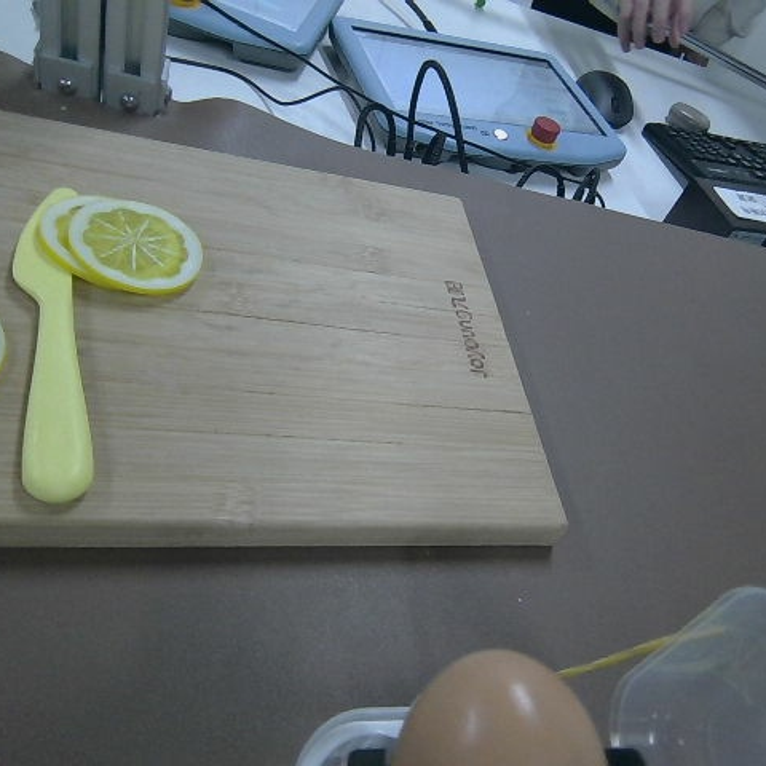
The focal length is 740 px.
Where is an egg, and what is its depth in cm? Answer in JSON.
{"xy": [497, 709], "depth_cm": 14.2}
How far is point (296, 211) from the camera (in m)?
0.409
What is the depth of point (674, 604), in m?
0.341
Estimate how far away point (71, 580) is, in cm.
25.5
